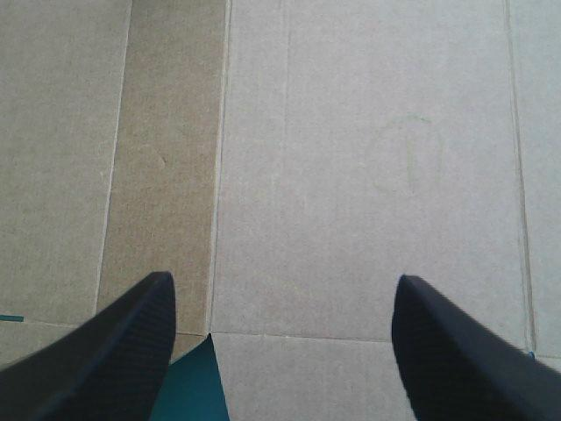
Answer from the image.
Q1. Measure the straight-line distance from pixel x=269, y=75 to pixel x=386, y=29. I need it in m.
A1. 0.087 m

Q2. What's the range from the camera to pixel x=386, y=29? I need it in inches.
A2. 12.0 in

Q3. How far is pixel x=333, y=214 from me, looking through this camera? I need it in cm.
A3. 28.2 cm

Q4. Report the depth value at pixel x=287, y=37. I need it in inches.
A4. 12.7 in

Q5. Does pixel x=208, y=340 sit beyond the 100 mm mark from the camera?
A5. yes

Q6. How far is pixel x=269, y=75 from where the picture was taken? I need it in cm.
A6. 31.8 cm

